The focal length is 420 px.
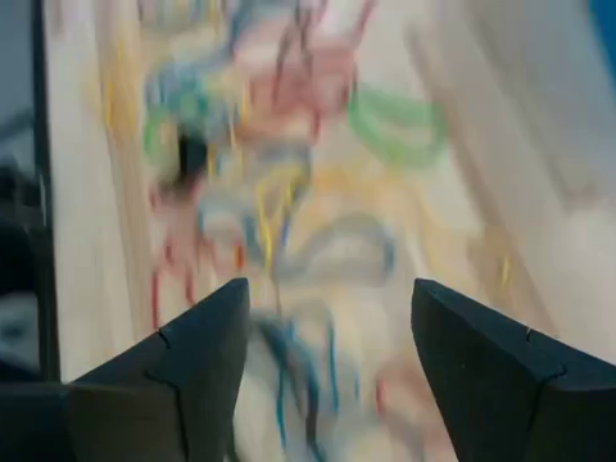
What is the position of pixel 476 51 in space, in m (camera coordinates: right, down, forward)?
(0.108, -0.115, 0.269)

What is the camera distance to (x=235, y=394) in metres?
0.091

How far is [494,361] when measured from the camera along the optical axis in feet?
0.237

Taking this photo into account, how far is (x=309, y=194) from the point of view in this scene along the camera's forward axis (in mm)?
282

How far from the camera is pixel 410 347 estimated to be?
0.783 ft

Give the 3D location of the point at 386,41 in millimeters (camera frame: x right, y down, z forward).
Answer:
(55, -132, 292)

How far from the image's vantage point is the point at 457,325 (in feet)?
0.276

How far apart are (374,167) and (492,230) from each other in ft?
0.265

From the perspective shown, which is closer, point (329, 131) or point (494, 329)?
point (494, 329)

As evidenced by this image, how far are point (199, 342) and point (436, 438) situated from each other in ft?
0.650

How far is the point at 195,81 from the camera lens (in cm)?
33.9

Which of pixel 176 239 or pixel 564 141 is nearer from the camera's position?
pixel 564 141

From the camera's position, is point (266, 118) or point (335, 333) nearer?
point (335, 333)

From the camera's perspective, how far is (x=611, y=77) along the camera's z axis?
0.785 ft

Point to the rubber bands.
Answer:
(273, 220)

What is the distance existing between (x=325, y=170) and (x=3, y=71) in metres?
2.185

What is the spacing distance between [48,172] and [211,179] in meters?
0.173

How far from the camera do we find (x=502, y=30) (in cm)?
26.7
